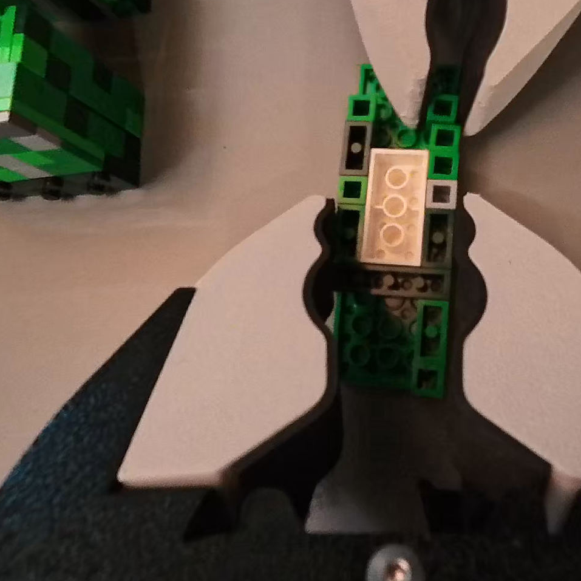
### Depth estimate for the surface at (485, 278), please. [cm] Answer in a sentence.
The estimated depth of the surface at (485, 278) from the camera is 9.0 centimetres.

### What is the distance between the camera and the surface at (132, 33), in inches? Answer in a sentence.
The surface at (132, 33) is at a depth of 7.1 inches.

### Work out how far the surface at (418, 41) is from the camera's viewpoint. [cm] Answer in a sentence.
The surface at (418, 41) is at a depth of 10.9 centimetres.

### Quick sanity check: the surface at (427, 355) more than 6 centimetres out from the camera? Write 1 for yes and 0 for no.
1

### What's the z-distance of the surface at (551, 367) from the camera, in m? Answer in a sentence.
The estimated depth of the surface at (551, 367) from the camera is 0.072 metres.

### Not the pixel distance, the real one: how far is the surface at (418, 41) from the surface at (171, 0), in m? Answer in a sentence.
The actual distance between the surface at (418, 41) and the surface at (171, 0) is close to 0.108 metres.

